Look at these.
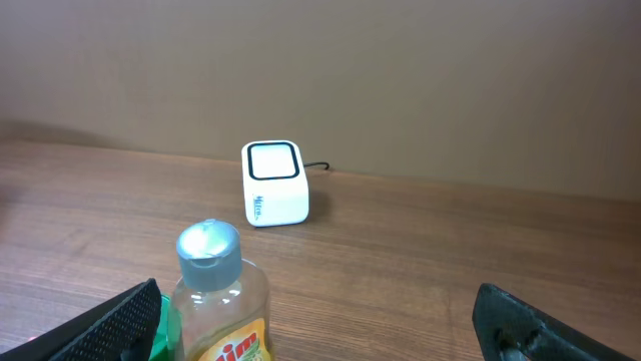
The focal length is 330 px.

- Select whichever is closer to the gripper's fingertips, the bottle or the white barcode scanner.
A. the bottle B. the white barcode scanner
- A
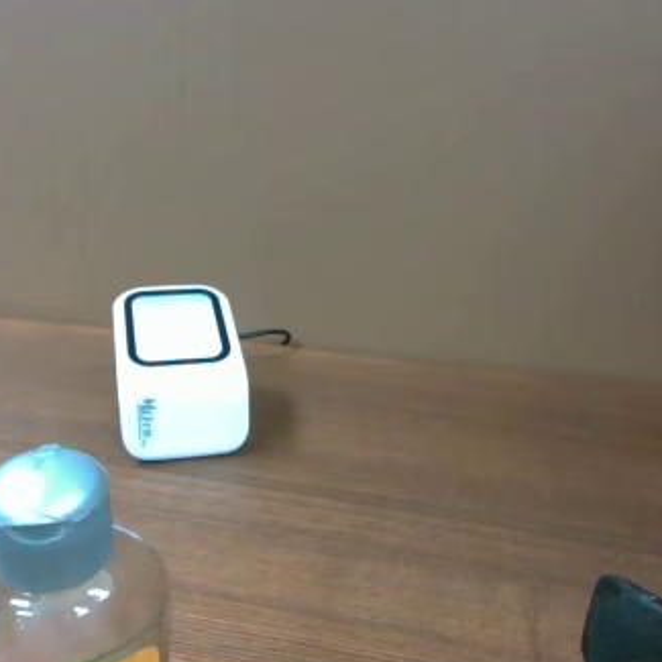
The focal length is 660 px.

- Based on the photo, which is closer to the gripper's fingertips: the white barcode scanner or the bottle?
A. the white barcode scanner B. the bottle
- B
